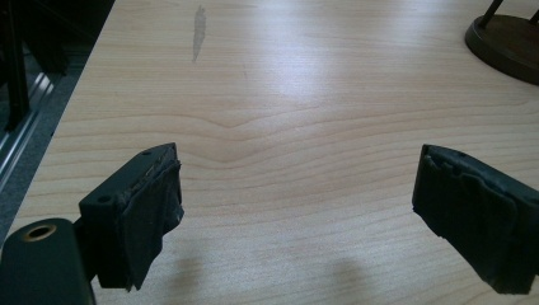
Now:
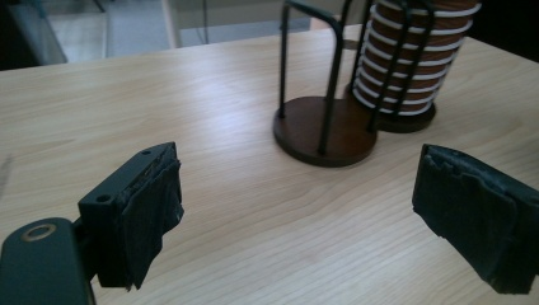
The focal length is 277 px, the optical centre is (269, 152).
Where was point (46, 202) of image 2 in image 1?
[246, 50]
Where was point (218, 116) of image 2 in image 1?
[397, 17]
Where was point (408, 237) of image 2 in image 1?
out of view
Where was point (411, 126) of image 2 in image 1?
out of view
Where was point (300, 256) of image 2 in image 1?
[536, 156]
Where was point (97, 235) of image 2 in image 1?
on the gripper
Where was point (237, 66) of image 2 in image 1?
out of view
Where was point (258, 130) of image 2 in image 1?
[447, 38]
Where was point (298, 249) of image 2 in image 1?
[530, 149]
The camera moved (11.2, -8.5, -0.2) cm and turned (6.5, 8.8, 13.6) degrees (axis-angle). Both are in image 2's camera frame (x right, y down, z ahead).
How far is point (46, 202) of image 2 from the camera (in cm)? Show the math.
In image 1: (246, 50)
Lens distortion: small
With the camera's turn undone = (246, 50) rotated by (-6.5, -8.8, -13.6) degrees = (184, 95)
Shift in x = 184 - 46 = 138 px
Pixels from centre = 184 - 269 = -85 px
Depth = (focal length * move right - pixels from centre * move ahead) / shift = (277 * 11.2 - (-85) * (-0.2)) / 138 = (3102.4 - 17) / 138 = 3085.4 / 138 = 22.4 cm
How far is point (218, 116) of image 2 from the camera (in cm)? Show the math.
In image 1: (397, 17)
Lens distortion: small
With the camera's turn undone = (397, 17) rotated by (-6.5, -8.8, -13.6) degrees = (316, 40)
Shift in x = 316 - 218 = 98 px
Pixels from centre = 316 - 269 = 47 px
Depth = (focal length * move right - pixels from centre * move ahead) / shift = (277 * 11.2 - 47 * (-0.2)) / 98 = (3102.4 - (-9.4)) / 98 = 3111.8 / 98 = 31.8 cm
